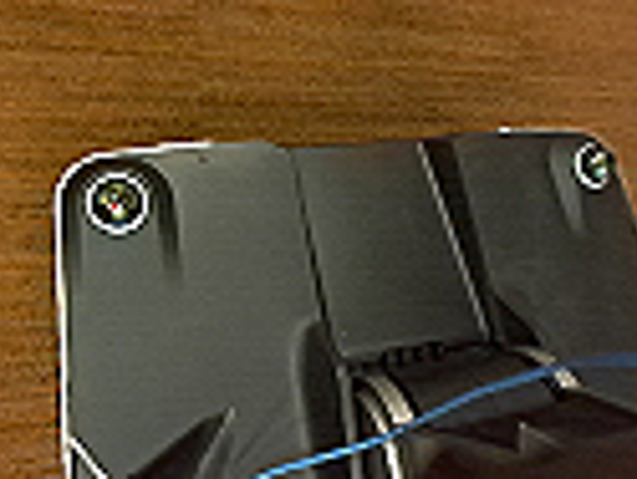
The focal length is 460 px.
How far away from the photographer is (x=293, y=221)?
461 mm

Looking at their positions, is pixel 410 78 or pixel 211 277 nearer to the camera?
pixel 211 277

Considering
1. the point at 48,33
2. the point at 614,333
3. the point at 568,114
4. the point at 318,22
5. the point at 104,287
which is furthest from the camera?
the point at 568,114

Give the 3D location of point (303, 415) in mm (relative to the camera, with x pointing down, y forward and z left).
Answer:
(154, 404, 14)

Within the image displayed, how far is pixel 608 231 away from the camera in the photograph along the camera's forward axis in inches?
22.44

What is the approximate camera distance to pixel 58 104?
0.681 meters

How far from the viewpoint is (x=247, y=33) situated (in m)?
0.759

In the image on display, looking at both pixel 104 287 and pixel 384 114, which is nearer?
pixel 104 287

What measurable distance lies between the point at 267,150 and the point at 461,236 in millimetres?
239

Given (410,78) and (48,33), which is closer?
(48,33)

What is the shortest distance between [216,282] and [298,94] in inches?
17.91

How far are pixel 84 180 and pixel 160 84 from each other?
39.1 centimetres

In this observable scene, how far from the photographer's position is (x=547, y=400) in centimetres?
37.8

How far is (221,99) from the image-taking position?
0.760 metres

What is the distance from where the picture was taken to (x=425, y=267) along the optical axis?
1.713 feet

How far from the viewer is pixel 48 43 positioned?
0.685m

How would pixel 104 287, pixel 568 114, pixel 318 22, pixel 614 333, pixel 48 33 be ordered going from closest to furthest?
pixel 104 287 < pixel 614 333 < pixel 48 33 < pixel 318 22 < pixel 568 114

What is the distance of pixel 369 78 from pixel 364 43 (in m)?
0.065

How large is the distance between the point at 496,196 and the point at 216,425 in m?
0.383

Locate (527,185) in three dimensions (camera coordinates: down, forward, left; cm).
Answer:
(-6.2, 55.0, -24.3)

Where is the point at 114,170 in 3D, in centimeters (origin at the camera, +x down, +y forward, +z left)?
(-6.3, 42.0, 18.8)

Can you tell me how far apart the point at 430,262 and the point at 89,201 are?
0.356 metres

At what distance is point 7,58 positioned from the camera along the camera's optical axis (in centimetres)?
67.5
